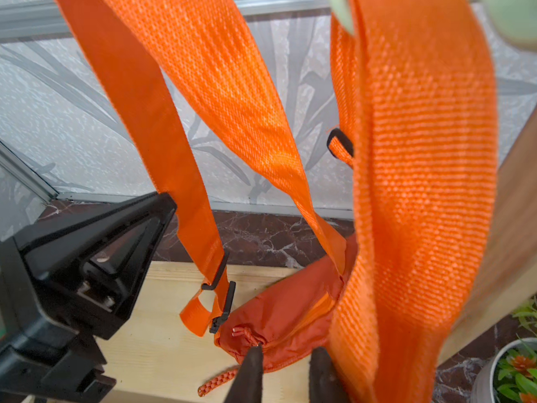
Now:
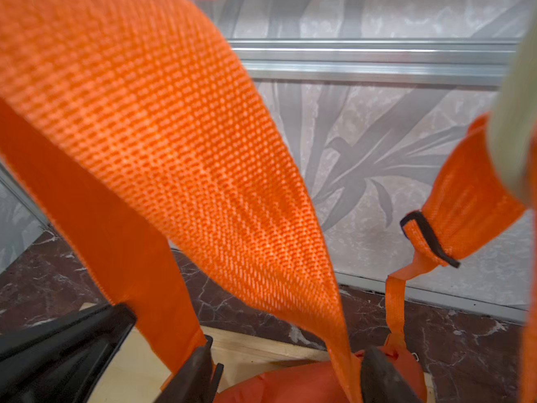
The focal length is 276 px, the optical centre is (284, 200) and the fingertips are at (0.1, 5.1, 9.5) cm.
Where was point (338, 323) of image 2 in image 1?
[296, 170]
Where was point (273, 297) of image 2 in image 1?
[244, 139]
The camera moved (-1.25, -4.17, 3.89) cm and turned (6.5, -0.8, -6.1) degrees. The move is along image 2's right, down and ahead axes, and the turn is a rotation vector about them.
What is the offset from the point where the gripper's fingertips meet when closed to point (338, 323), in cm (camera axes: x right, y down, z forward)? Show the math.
Match in image 1: (296, 170)
Lens distortion: small, but non-square pixels can throw off triangulation
Depth by eye: about 10.0 cm
Right of the camera: about 2.0 cm
Down from the camera: about 4.1 cm
From the fingertips = (right, down, depth) - fingertips = (2.0, 4.1, 10.0) - (0.1, 5.1, 9.5) = (1.9, -1.0, 0.5) cm
Between the fingers? maybe
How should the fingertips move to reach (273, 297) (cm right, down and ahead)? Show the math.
Match in image 1: (244, 139)
Lens distortion: small, but non-square pixels can throw off triangulation
Depth by eye: about 9.7 cm
Right of the camera: about -0.4 cm
Down from the camera: about 3.2 cm
From the fingertips = (right, down, depth) - fingertips = (-0.4, 3.2, 9.7) - (0.1, 5.1, 9.5) = (-0.5, -1.9, 0.2) cm
Between the fingers? maybe
